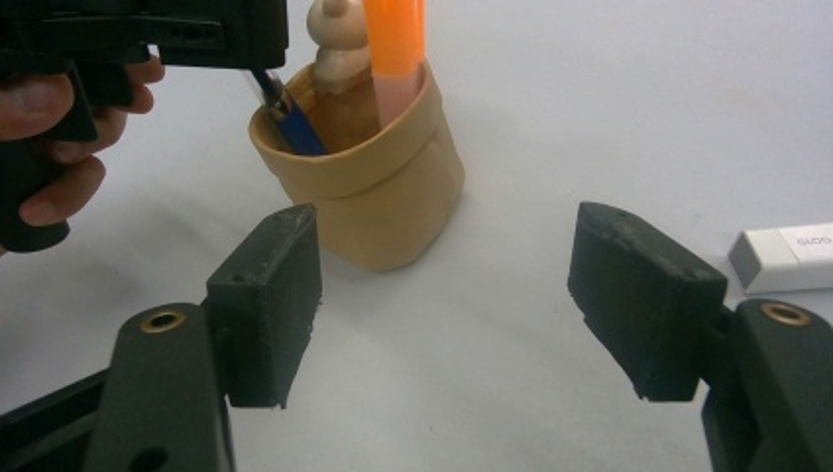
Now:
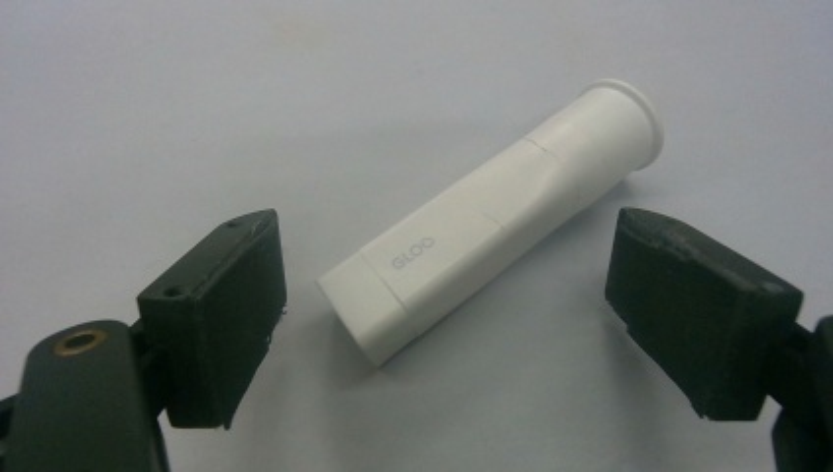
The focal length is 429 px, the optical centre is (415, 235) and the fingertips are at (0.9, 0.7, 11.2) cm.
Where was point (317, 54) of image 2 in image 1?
[751, 113]
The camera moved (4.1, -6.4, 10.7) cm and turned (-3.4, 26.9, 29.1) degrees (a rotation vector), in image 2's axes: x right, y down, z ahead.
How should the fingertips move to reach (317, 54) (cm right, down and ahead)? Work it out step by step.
In image 1: (751, 113)
Lens distortion: small
Without the rotation = (751, 113) rotated by (3.4, -26.9, -29.1) degrees = (425, 28)
Parallax in x = 425 − 317 = 108 px
Pixels from centre = 425 − 415 = 10 px
Depth = (focal length × move right − pixels from centre × move ahead) / parallax = (429 × 4.1 − 10 × 10.7) / 108 = (1758.9 − 107) / 108 = 1651.9 / 108 = 15.3 cm
Right of the camera = (x − centre x) × depth / focal length = (317 − 415) × 15.3 / 429 = -3.5 cm
Down from the camera = (y − centre y) × depth / focal length = (54 − 235) × 15.3 / 429 = -6.5 cm
From the fingertips = (right, down, depth) − fingertips = (-3.5, -6.5, 15.3) − (0.9, 0.7, 11.2) = (-4.4, -7.2, 4.1) cm
Is that point where the fingertips would close? no
